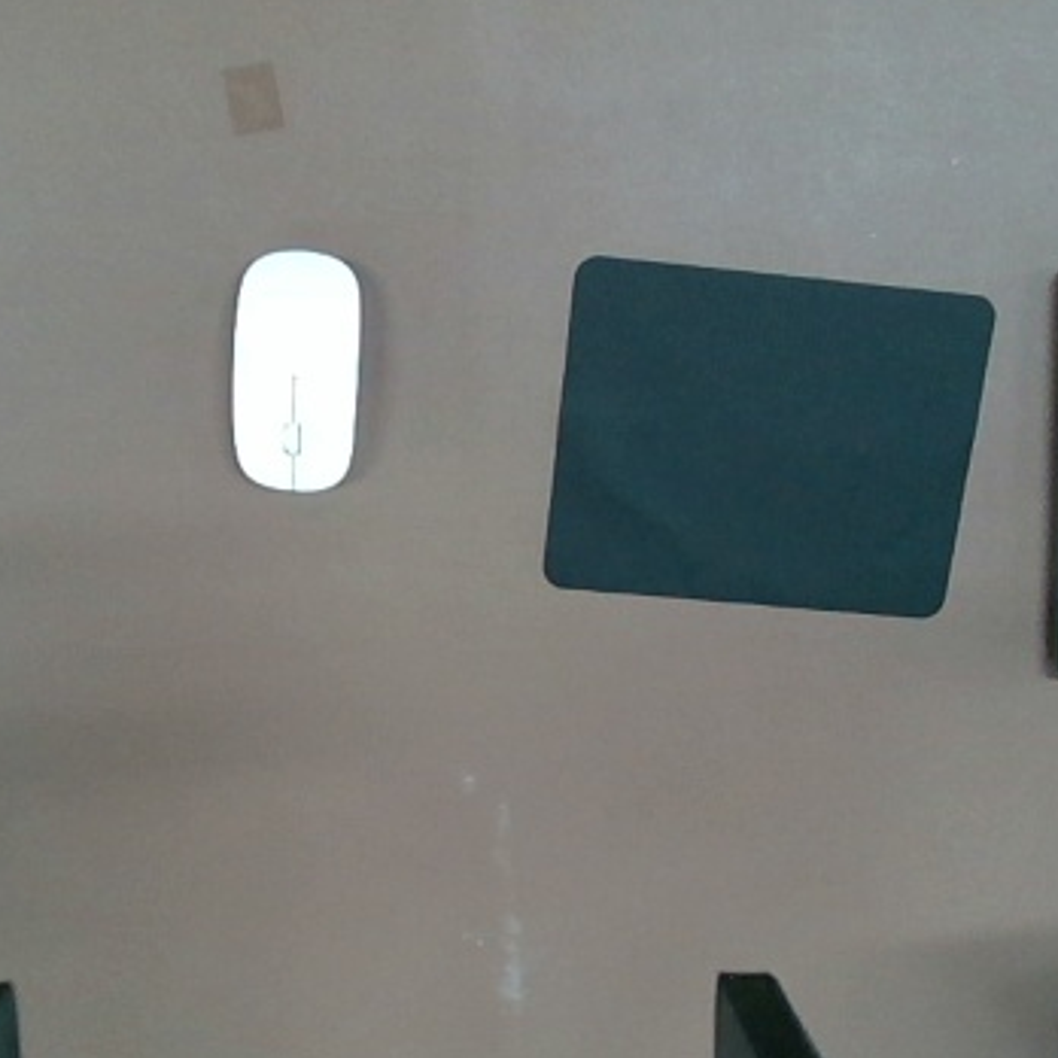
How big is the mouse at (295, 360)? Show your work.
Physical span ≈ 11.3 cm
Edge pixels: (291, 491), (300, 251)
Span in pixels = √((300 − 291)² + (491 − 251)²) = 240 px
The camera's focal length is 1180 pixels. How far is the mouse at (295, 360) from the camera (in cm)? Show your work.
Depth = focal length × physical span ÷ span in pixels = 1180 × 11.3 ÷ 240 = 55.6 cm
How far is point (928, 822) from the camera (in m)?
0.62
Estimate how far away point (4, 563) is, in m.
0.58
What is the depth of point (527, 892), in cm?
62.6
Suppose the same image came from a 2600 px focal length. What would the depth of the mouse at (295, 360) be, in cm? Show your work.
Depth = focal length × physical span ÷ span in pixels = 2600 × 11.3 ÷ 240 = 122.4 cm
